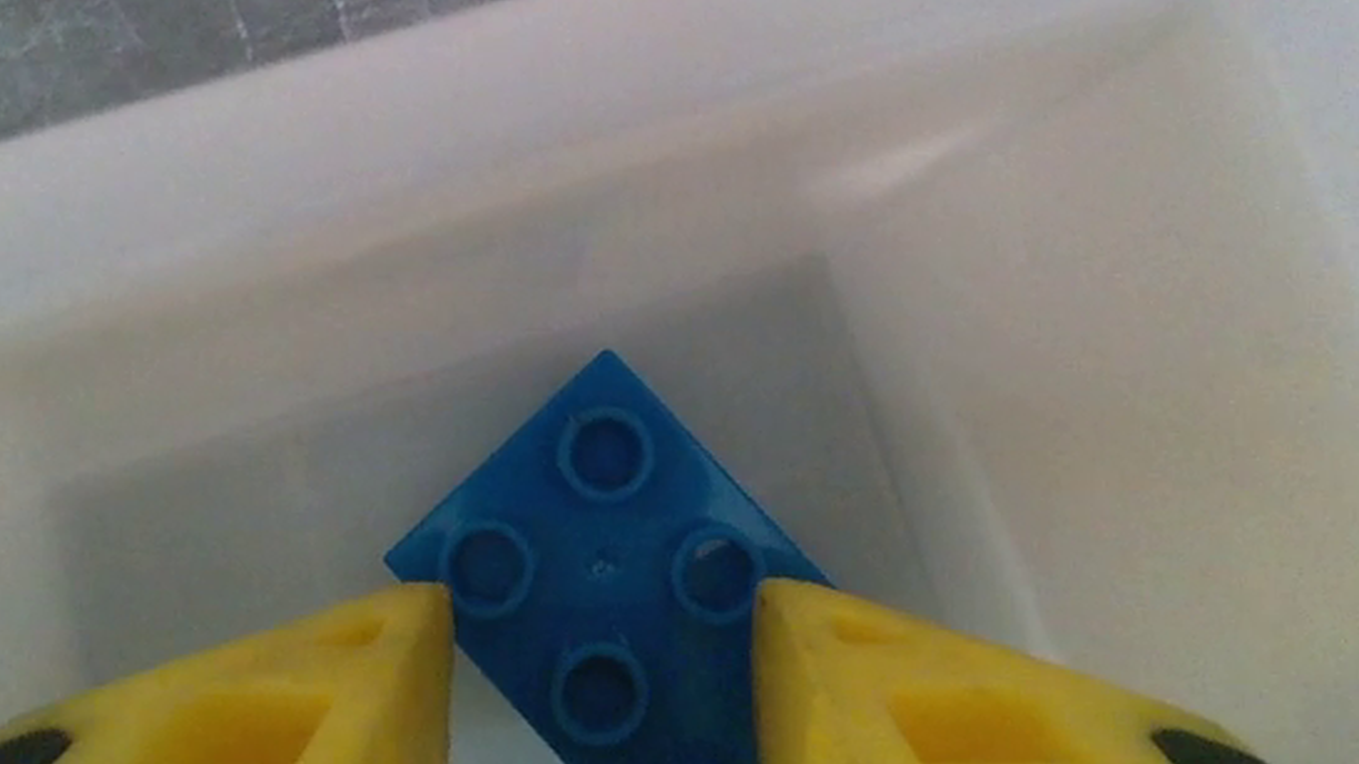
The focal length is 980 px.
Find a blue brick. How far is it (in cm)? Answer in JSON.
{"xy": [601, 551], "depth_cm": 9.4}
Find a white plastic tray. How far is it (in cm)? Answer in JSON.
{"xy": [832, 257], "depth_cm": 12.1}
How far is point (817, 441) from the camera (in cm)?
11.9
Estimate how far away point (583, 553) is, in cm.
9.4
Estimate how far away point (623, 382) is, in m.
0.100
